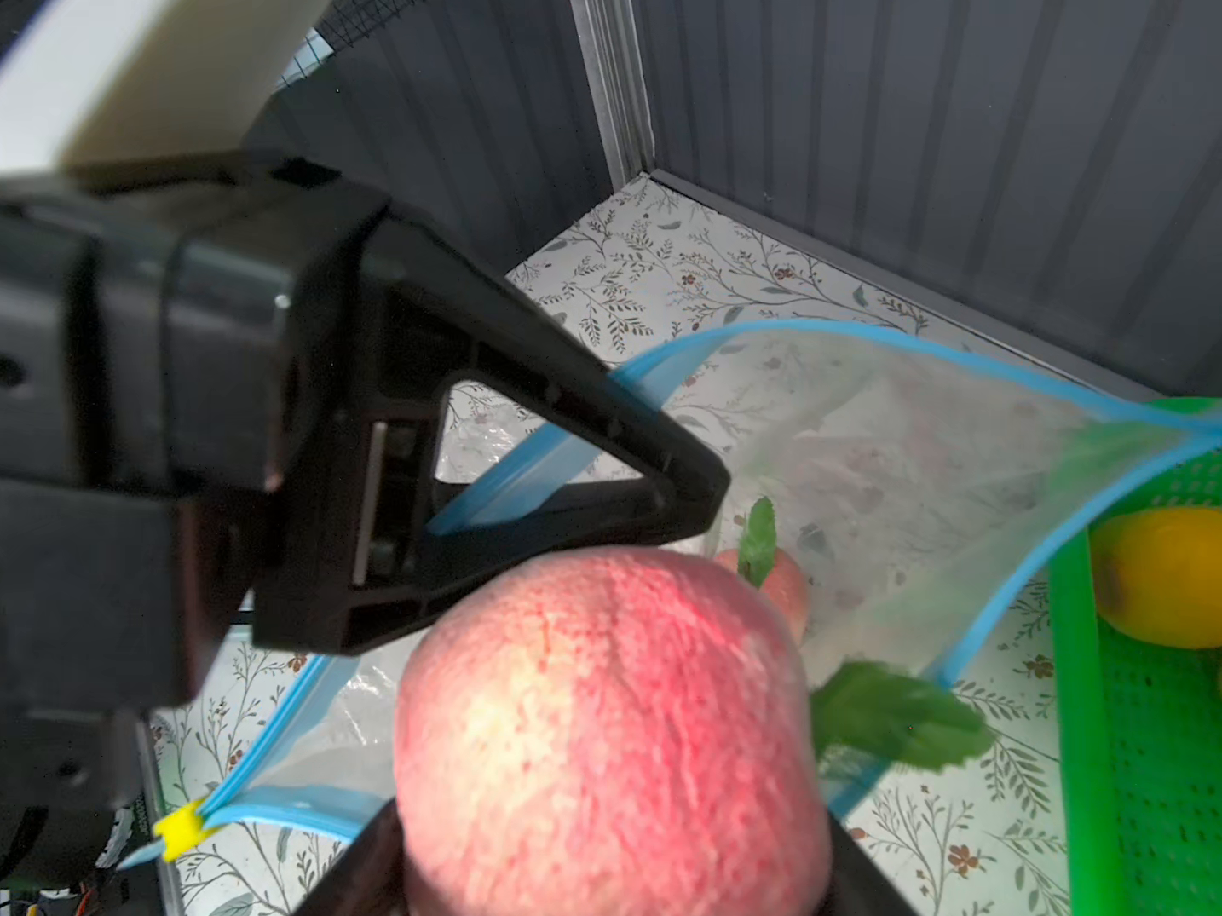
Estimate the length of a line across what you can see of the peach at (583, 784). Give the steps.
Real size ~ 5.4 cm
Opposite edges: (396, 784), (815, 784)
Apparent size = 815 - 396 = 419 px
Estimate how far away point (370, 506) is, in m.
0.090
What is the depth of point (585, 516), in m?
0.119
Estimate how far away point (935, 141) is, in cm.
43.5
